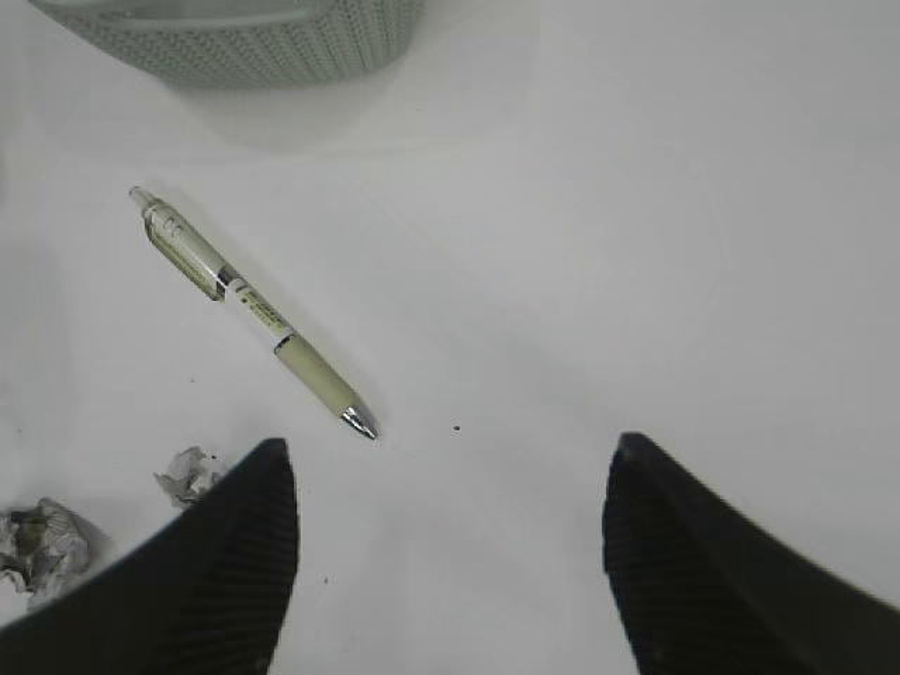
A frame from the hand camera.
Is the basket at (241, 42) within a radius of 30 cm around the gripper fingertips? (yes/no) Yes
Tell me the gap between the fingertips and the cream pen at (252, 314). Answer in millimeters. About 183 mm
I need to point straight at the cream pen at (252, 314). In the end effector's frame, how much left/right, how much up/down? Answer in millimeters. Left: 77 mm, down: 45 mm
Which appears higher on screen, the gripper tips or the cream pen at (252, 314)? The cream pen at (252, 314)
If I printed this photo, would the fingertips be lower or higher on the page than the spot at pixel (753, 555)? Higher
